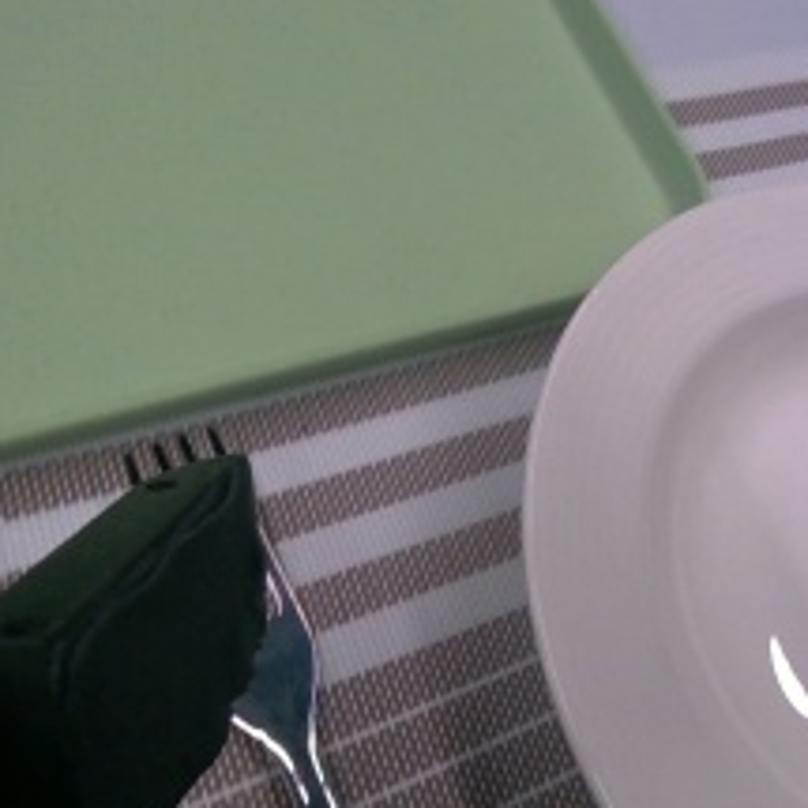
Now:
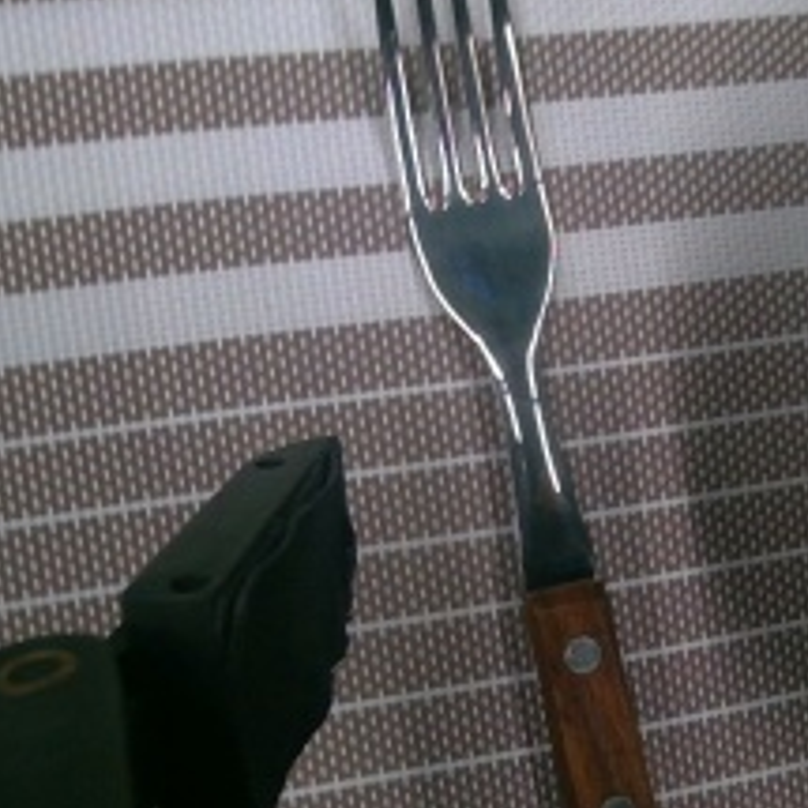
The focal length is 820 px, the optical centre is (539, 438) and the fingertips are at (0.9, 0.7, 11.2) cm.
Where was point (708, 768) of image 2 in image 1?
out of view
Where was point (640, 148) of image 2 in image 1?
[368, 554]
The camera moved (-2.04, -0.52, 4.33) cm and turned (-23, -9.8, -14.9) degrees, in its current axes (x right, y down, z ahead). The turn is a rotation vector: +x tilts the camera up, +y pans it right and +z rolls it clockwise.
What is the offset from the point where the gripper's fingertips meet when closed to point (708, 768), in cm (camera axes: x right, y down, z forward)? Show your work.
In image 1: out of view, so can't triangulate
Depth by eye ~ 14.3 cm
Right of the camera = (x - centre x) * depth / focal length = (708 - 539) * 14.3 / 820 = 2.9 cm
Down from the camera = (y - centre y) * depth / focal length = (768 - 438) * 14.3 / 820 = 5.8 cm
Offset = (right, down, depth) - fingertips = (2.9, 5.8, 14.3) - (0.9, 0.7, 11.2) = (2.0, 5.1, 3.1) cm
Between the fingers? no
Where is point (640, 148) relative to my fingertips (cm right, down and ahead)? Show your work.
In image 1: (368, 554)
Lens distortion: small
Corrected for the turn = (368, 554) rotated by (23, 9.8, 14.9) degrees = (527, 192)
Disparity in x = 527 - 640 = -113 px
Pixels from centre = 527 - 539 = -12 px
Depth = (focal length * move right - pixels from centre * move ahead) / disparity = (820 * (-2.04) - (-12) * 4.33) / (-113) = (-1672.8 - (-51.96)) / (-113) = -1620.84 / (-113) = 14.3 cm
Right of the camera = (x - centre x) * depth / focal length = (640 - 539) * 14.3 / 820 = 1.8 cm
Down from the camera = (y - centre y) * depth / focal length = (148 - 438) * 14.3 / 820 = -5.1 cm
Offset = (right, down, depth) - fingertips = (1.8, -5.1, 14.3) - (0.9, 0.7, 11.2) = (0.9, -5.8, 3.1) cm
Between the fingers? no
